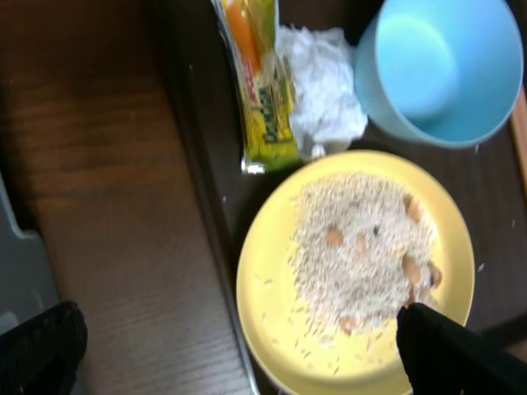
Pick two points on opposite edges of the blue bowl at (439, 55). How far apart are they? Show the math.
True size ≈ 11.7 cm
Opposite edges: (355, 74), (522, 74)
Size in pixels = 522 − 355 = 167 px
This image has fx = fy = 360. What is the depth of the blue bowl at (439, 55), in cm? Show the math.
Depth = focal length × true size / size in pixels = 360 × 11.7 / 167 = 25.2 cm
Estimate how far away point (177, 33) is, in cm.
24.9
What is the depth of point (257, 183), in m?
0.260
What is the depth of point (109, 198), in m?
0.242
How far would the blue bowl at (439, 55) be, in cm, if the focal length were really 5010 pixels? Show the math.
Depth = focal length × true size / size in pixels = 5010 × 11.7 / 167 = 351.0 cm
